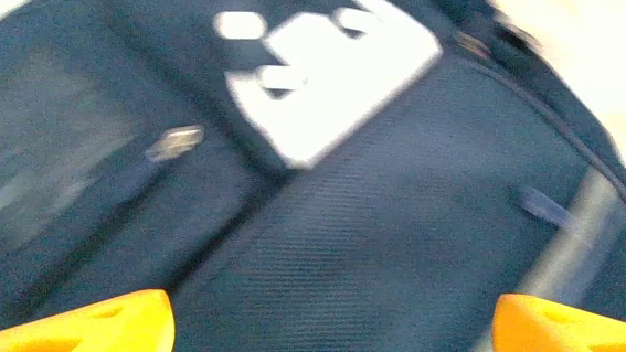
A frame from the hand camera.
Q: Is the gripper currently to the right of the bag @ [264, 115], so that it must move left? Answer yes or no.
A: Yes
Q: how much further forward from the jaw tips to the bag @ [264, 115]
A: Approx. 12.9 cm
